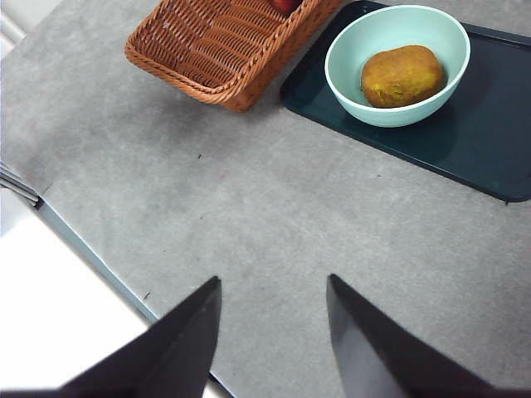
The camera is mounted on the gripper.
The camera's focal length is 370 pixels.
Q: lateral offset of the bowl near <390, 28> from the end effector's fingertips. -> From here, 0.115 m to the right.
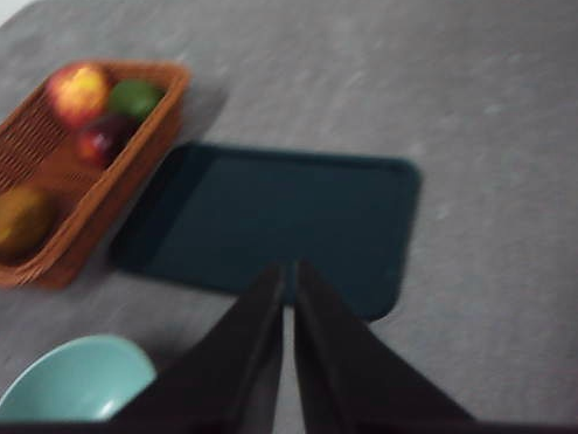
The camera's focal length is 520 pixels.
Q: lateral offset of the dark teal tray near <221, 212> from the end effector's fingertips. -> From here, 0.061 m to the left.
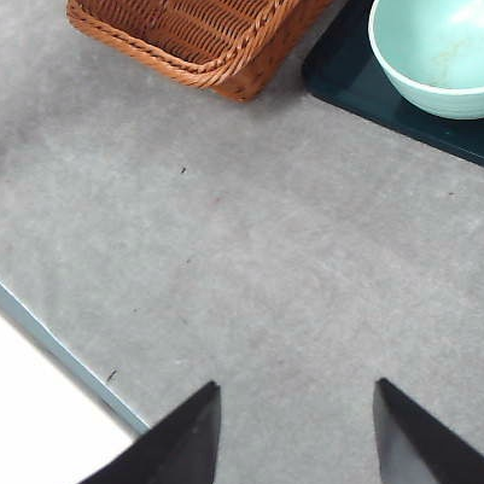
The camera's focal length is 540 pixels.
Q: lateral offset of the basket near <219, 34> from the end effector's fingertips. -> From here, 0.061 m to the left.
